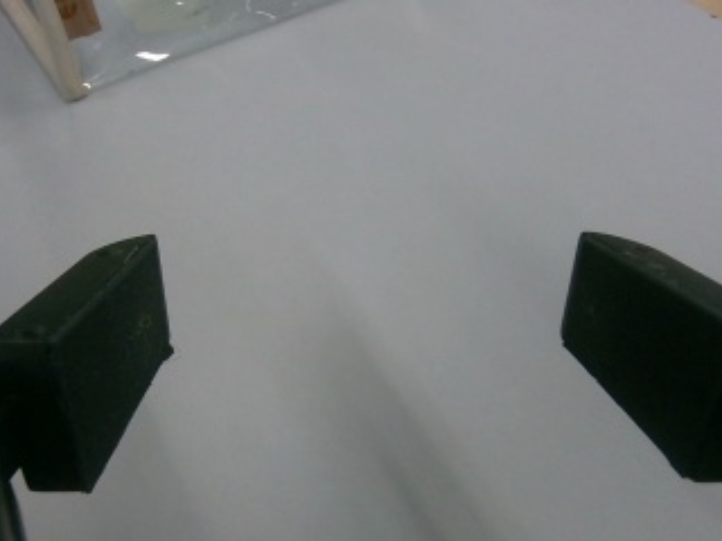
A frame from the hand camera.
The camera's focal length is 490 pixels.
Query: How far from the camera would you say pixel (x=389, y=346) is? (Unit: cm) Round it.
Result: Looks like 18 centimeters.
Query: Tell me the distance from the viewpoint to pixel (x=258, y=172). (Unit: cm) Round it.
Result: About 22 centimeters from the camera.
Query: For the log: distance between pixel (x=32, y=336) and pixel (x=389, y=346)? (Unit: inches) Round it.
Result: Estimated: 5 inches.
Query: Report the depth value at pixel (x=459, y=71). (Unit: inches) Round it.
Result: 10 inches from the camera.
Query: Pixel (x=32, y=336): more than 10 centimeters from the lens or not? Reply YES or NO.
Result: NO.
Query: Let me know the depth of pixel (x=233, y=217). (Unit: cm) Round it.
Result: It's roughly 20 centimeters from the lens.
